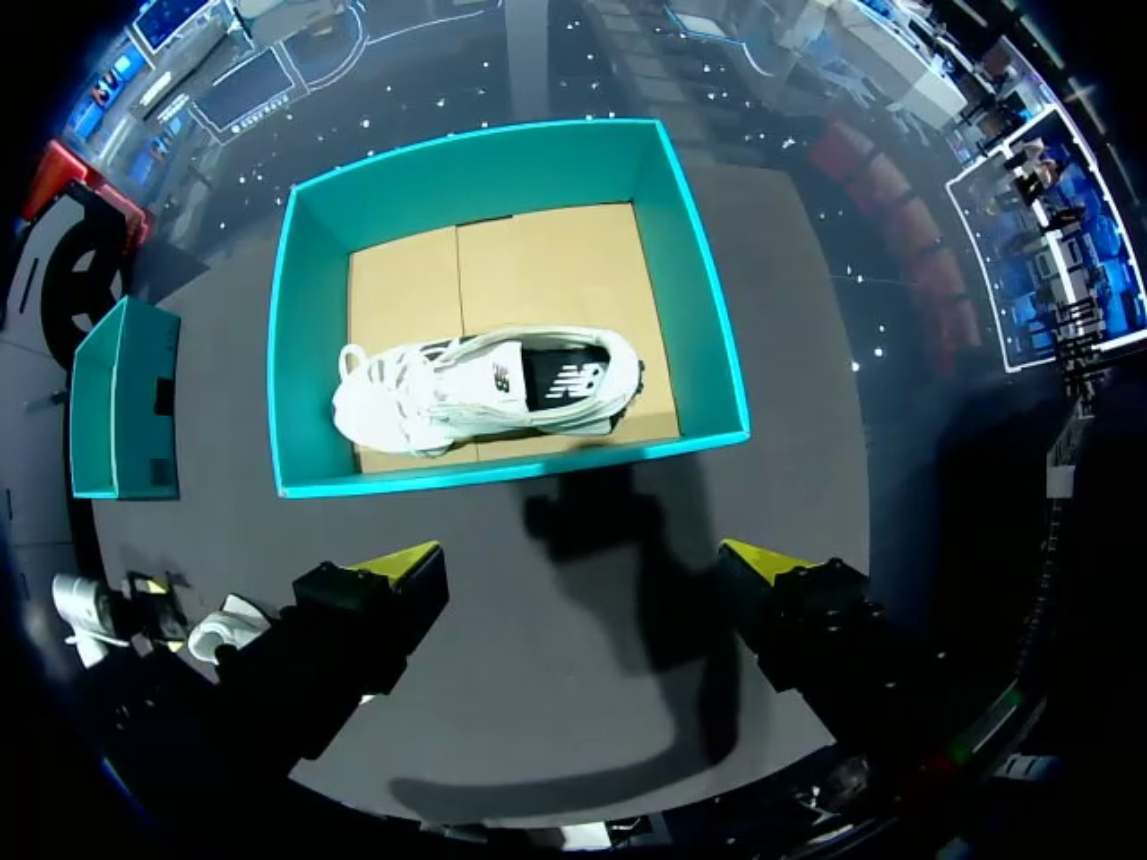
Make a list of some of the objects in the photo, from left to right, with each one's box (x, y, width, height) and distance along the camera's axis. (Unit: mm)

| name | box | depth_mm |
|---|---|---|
| teal box | [267, 120, 482, 378] | 319 |
| white sneaker | [333, 326, 309, 131] | 283 |

